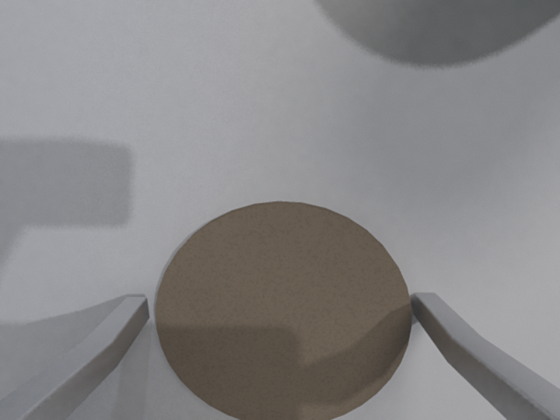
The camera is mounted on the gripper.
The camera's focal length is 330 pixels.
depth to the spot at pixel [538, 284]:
12 centimetres
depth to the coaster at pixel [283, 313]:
13 centimetres
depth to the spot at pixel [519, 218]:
12 centimetres
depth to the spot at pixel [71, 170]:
12 centimetres
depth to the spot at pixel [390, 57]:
10 centimetres
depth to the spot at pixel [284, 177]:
12 centimetres
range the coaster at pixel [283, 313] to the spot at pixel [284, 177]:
5 centimetres
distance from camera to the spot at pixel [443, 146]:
11 centimetres
